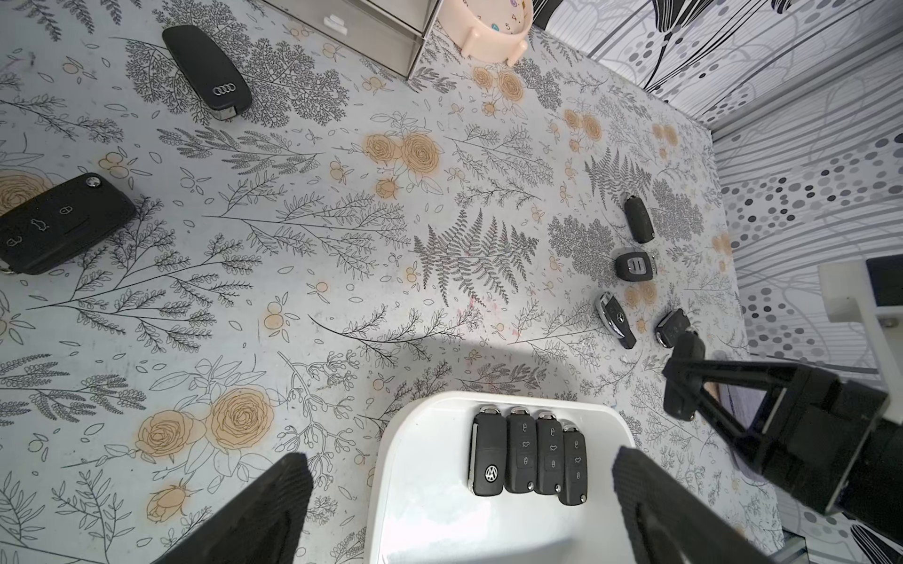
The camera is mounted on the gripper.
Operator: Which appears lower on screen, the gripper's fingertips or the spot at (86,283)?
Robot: The gripper's fingertips
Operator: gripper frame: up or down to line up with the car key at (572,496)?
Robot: Down
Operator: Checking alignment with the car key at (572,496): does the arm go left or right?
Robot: Right
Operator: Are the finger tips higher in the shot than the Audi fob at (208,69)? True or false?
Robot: False
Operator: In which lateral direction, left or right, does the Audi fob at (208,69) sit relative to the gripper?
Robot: Left
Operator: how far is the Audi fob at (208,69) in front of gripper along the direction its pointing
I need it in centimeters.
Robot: 21.7cm
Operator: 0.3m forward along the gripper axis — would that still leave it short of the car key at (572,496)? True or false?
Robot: False
